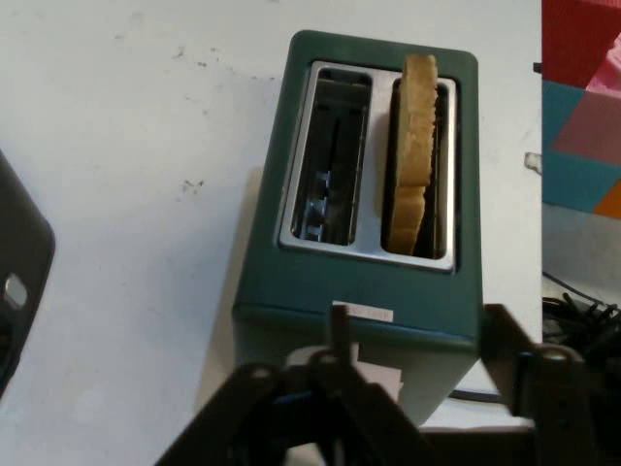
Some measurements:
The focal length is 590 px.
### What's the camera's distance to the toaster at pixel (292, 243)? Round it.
30 cm

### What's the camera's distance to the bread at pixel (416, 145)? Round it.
29 cm

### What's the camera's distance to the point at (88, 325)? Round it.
44 cm

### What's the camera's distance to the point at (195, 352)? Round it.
43 cm

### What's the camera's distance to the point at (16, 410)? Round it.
40 cm

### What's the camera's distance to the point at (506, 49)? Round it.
63 cm

